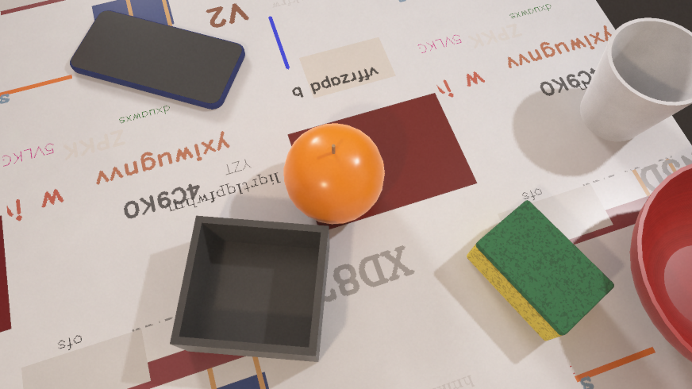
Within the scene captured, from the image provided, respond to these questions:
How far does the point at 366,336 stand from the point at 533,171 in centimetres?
19.9

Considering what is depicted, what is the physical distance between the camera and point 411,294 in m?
0.40

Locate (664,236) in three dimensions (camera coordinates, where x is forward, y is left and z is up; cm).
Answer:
(41.1, -25.3, -3.3)

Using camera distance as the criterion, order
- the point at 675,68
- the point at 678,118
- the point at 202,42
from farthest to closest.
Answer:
the point at 678,118 → the point at 202,42 → the point at 675,68

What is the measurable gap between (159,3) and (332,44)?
176 millimetres

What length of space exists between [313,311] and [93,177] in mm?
228

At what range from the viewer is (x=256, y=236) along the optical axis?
391mm

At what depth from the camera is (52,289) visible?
15.66 inches

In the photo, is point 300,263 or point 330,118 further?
point 330,118

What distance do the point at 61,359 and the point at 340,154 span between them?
0.824 feet

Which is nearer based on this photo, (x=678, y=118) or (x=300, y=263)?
(x=300, y=263)

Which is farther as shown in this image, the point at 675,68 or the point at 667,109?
the point at 675,68

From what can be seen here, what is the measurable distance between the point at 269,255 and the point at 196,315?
70mm

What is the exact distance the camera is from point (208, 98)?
1.493 ft

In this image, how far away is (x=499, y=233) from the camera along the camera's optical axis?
1.246 ft

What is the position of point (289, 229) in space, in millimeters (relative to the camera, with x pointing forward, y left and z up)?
(371, 41, -25)

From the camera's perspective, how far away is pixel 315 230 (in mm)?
370

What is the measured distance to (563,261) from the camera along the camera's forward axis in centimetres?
37.2

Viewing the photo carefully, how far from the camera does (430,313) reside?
393mm

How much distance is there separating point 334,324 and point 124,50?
1.020 ft

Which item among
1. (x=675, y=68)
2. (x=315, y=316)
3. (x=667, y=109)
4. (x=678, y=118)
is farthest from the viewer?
(x=678, y=118)

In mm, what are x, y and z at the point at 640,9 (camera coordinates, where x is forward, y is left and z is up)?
(909, -519, 326)

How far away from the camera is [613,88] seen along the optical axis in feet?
1.30
